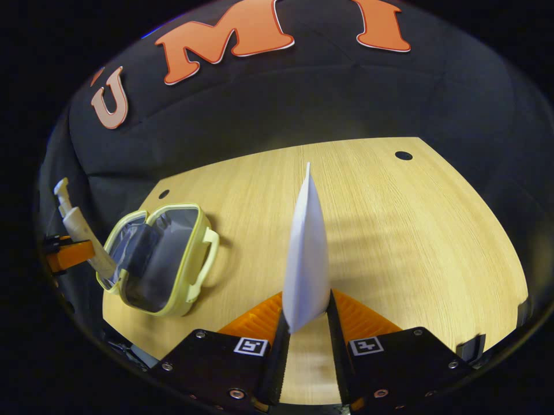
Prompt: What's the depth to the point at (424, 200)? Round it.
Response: 32 cm

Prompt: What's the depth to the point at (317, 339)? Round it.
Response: 20 cm

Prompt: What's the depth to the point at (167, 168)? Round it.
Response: 67 cm

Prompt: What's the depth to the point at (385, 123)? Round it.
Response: 47 cm

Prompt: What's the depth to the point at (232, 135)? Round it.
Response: 55 cm

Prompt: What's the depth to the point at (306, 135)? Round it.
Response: 56 cm

